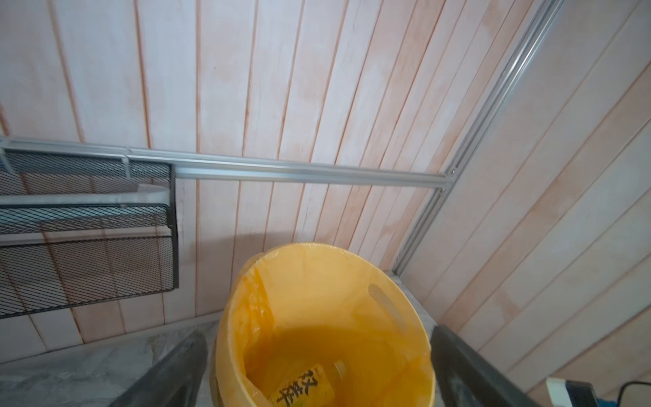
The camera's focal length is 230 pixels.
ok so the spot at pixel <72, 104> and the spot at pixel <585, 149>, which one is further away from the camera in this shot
spot at pixel <585, 149>
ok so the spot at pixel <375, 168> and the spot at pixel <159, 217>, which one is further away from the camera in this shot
spot at pixel <375, 168>
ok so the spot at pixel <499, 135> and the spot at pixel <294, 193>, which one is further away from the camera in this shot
spot at pixel <499, 135>
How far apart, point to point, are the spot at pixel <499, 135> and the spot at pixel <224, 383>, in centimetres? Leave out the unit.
78.3
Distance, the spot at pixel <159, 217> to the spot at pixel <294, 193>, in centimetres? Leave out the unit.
29.8
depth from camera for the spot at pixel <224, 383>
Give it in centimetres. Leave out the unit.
21.2
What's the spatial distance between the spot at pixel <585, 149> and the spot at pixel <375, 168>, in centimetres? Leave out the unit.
44.3
